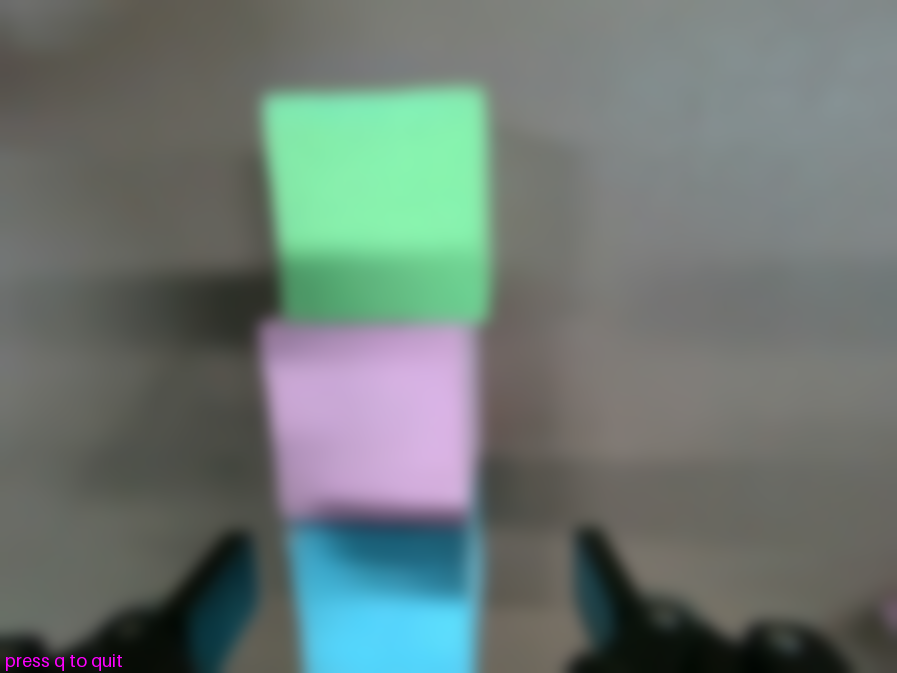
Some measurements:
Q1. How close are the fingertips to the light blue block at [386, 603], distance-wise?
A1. 2.0 cm.

